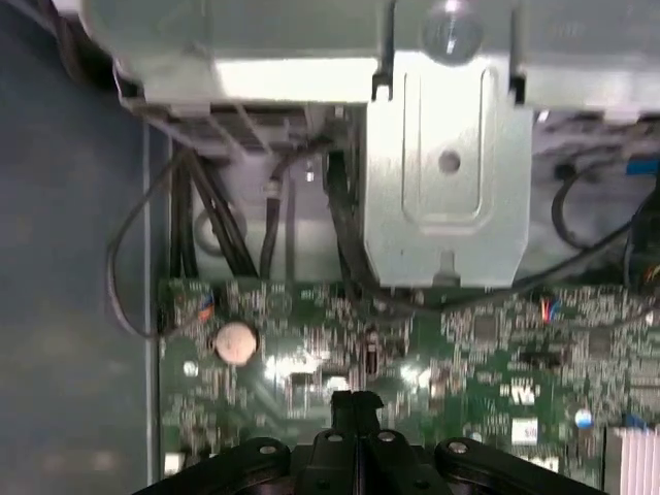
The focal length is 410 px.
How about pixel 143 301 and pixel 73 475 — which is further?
pixel 143 301

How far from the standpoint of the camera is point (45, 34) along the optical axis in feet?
0.407

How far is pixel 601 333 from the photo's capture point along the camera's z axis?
20.2cm

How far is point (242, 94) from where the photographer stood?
11.9 cm

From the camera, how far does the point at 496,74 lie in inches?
4.58

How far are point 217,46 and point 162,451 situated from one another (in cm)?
19.0

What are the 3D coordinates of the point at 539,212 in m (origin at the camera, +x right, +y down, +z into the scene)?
(0.111, -0.020, 0.213)

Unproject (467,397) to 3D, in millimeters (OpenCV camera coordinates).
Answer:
(70, 73, 204)

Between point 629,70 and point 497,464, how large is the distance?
11.6 centimetres

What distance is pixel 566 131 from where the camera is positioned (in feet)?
0.483

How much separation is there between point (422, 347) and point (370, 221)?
0.107 m

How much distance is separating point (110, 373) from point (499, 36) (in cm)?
18.2

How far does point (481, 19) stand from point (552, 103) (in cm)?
3.2

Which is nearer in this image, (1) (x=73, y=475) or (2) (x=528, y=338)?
(1) (x=73, y=475)

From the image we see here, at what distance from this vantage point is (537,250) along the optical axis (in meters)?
0.213

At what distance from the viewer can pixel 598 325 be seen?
0.202 metres

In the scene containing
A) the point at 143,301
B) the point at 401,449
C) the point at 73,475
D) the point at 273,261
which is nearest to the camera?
the point at 401,449

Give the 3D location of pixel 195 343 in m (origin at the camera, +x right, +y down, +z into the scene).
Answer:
(-0.066, 0.046, 0.203)

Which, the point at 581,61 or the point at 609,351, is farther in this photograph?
the point at 609,351

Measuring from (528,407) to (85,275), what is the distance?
209 mm

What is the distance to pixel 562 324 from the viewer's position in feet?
0.662

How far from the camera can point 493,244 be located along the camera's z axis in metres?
0.118

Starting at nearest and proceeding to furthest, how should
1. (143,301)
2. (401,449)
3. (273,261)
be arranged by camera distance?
1. (401,449)
2. (143,301)
3. (273,261)
